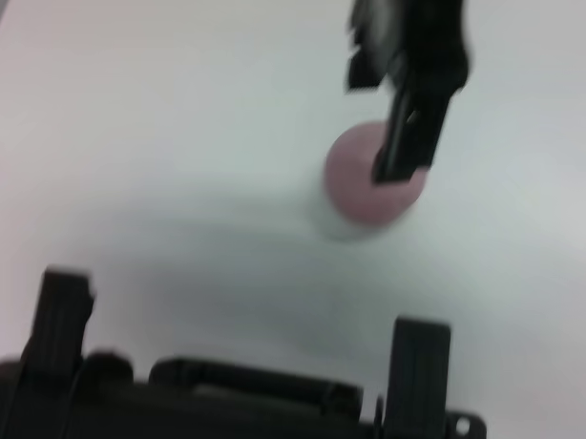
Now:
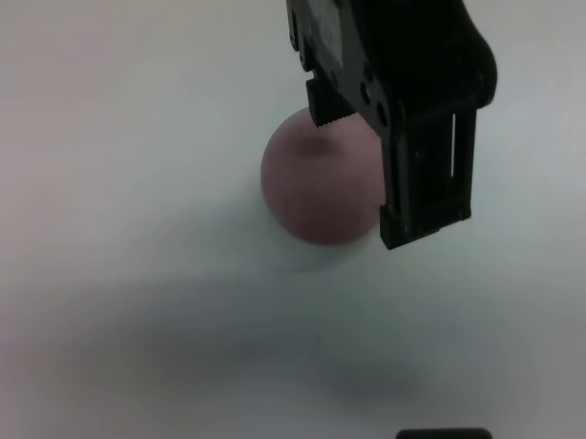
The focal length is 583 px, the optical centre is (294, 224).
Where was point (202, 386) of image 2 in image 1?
[232, 318]
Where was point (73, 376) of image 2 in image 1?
[136, 293]
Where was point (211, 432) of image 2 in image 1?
[234, 350]
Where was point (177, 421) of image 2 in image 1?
[209, 338]
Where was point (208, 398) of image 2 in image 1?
[235, 327]
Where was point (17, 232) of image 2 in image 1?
[114, 180]
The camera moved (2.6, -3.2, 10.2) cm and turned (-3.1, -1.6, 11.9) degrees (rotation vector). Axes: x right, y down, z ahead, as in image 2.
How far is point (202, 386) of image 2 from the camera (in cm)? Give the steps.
In image 1: (232, 318)
Lens distortion: small
Corrected for the turn = (232, 318) rotated by (3.1, 1.6, -11.9) degrees = (266, 295)
Disparity in y = 295 - 386 = -91 px
Pixels from centre = 295 - 224 = 71 px
Depth = (focal length * move down - pixels from centre * move ahead) / disparity = (583 * (-3.2) - 71 * 10.2) / (-91) = (-1865.6 - 724.2) / (-91) = -2589.8 / (-91) = 28.5 cm
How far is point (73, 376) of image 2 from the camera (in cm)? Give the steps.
In image 1: (136, 293)
Lens distortion: small
Corrected for the turn = (136, 293) rotated by (3.1, 1.6, -11.9) degrees = (168, 290)
Disparity in x = 168 - 73 = 95 px
Pixels from centre = 168 - 294 = -126 px
Depth = (focal length * move right - pixels from centre * move ahead) / disparity = (583 * 2.6 - (-126) * 10.2) / 95 = (1515.8 - (-1285.2)) / 95 = 2801 / 95 = 29.5 cm
